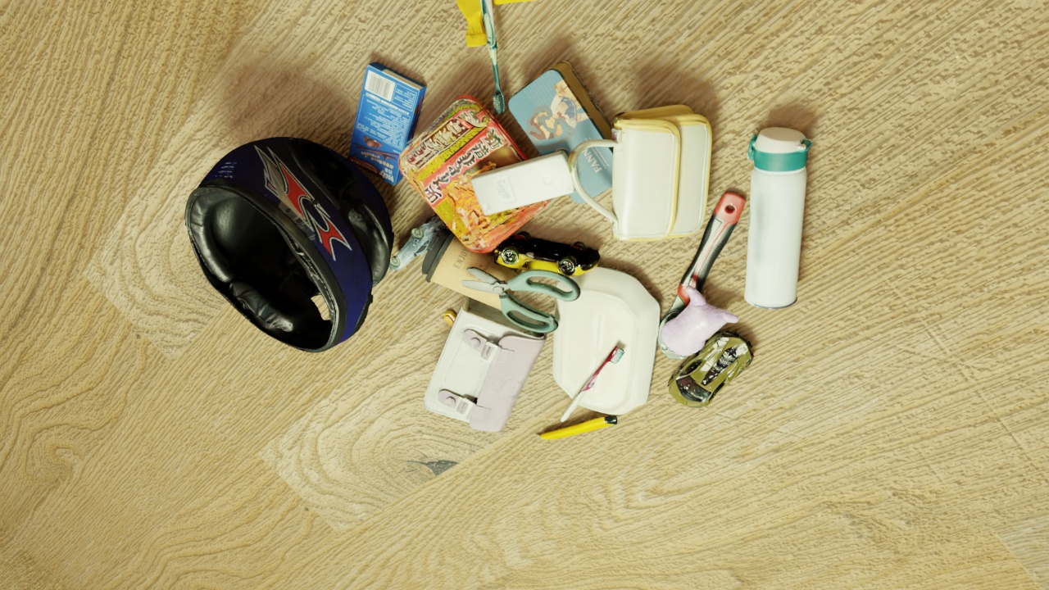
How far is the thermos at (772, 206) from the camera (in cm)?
94.4
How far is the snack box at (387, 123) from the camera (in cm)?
109.0
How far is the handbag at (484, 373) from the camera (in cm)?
118.9
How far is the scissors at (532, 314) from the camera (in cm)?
108.5
